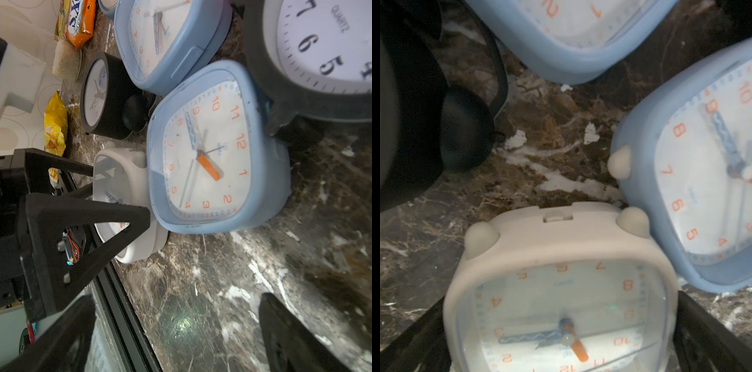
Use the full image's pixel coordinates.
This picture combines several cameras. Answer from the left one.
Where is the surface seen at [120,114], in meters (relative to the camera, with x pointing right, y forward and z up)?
(-0.071, 0.226, 0.072)

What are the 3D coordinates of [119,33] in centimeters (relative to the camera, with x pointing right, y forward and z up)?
(-6.0, 18.7, 12.9)

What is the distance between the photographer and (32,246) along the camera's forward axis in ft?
0.35

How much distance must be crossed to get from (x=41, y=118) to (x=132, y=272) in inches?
20.31

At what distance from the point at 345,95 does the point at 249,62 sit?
1.74 inches

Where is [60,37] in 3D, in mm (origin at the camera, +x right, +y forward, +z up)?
(-249, 403, 273)

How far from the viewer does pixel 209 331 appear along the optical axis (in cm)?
16.2

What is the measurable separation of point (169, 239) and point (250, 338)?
0.09 meters

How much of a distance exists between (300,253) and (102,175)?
0.17 m

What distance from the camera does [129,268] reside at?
24.6 centimetres

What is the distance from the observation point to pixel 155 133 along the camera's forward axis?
6.26 inches

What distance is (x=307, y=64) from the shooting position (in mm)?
96

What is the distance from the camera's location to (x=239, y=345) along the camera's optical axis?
14.4 cm

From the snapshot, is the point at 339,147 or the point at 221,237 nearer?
the point at 339,147

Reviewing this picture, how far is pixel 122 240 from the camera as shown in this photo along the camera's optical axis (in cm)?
15.0

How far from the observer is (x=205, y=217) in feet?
0.44

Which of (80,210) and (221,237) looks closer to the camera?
(80,210)

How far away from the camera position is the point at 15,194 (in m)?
0.15

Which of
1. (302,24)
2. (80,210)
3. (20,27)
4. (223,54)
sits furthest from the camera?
(20,27)

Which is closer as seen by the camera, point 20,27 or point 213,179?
point 213,179

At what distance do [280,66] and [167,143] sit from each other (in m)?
0.09

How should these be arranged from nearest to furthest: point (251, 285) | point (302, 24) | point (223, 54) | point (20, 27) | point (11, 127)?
point (302, 24) → point (251, 285) → point (223, 54) → point (20, 27) → point (11, 127)

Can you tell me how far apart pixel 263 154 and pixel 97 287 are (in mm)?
298
